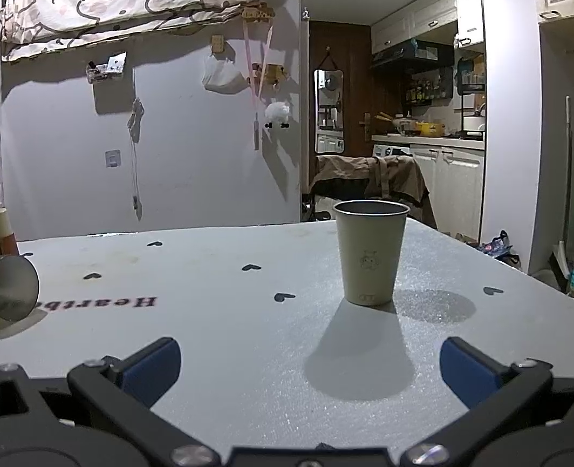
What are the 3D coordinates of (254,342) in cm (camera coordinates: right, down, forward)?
(-3.0, 9.9, 35.9)

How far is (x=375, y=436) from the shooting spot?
230 mm

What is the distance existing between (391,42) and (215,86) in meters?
2.292

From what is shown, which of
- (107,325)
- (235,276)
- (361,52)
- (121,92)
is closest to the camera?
(107,325)

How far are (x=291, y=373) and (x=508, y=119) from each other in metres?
1.859

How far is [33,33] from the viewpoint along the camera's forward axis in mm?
1081

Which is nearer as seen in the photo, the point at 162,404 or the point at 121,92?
the point at 162,404

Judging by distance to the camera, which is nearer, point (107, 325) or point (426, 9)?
point (107, 325)

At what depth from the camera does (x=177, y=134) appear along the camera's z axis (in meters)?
1.315

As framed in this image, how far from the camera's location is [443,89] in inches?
116.85

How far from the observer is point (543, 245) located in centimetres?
158.9

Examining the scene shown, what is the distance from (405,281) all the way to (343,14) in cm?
321.9

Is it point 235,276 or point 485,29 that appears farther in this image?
point 485,29

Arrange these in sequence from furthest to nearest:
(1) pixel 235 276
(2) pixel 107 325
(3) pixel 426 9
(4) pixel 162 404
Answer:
1. (3) pixel 426 9
2. (1) pixel 235 276
3. (2) pixel 107 325
4. (4) pixel 162 404

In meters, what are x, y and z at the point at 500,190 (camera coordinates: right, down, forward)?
(1.070, -0.219, 1.805)

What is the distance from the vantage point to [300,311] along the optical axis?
420mm

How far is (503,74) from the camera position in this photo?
65.23 inches

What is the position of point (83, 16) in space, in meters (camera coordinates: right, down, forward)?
(-0.717, -0.748, 1.111)

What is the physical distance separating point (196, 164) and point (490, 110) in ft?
4.888

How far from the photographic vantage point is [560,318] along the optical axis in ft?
1.170

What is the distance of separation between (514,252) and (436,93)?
1.873 metres

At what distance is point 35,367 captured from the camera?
0.299 m

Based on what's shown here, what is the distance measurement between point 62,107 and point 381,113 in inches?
115.26
